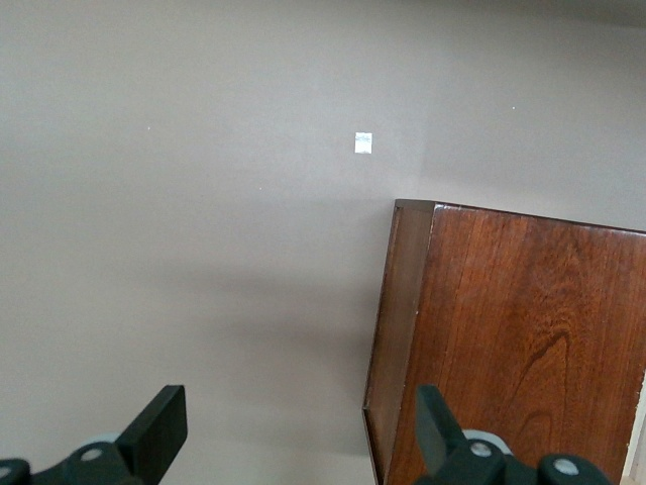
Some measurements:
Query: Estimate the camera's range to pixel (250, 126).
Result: 57.2 centimeters
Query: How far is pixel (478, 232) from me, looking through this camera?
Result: 38.6 centimeters
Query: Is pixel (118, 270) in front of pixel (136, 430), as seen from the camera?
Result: no
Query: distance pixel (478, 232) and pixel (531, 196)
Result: 27.3 centimeters
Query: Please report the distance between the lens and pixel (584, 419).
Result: 41.6 centimeters
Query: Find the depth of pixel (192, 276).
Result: 59.9 centimeters
